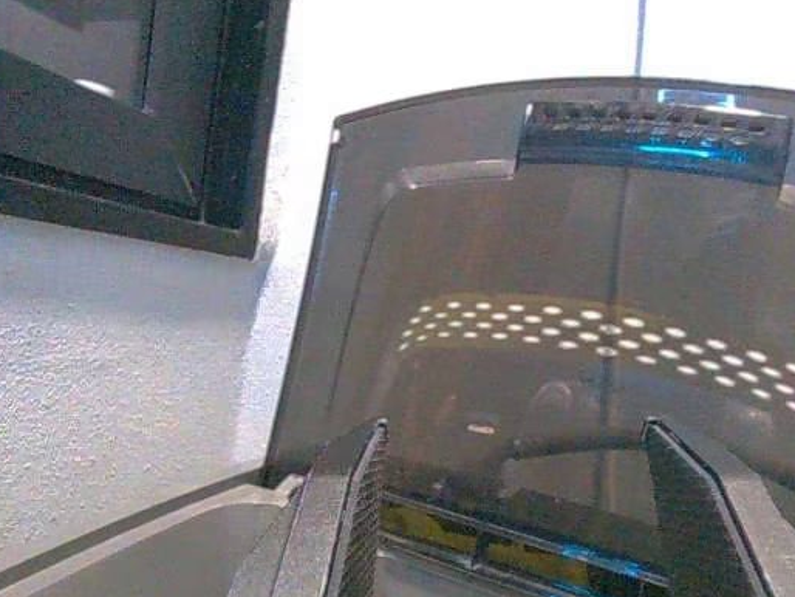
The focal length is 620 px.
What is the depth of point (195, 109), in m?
0.57
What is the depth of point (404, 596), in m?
0.40
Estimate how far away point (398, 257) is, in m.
0.44
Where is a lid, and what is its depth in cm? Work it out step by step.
Position in the image: (535, 277)
Edge pixels: (609, 555), (706, 84)
Apparent size = sqrt((706 - 609)**2 + (555 - 84)**2) = 481 px
Physical size ~ 28.8 cm
Depth = focal length * physical size / apparent size = 620 * 28.8 / 481 = 37.1 cm
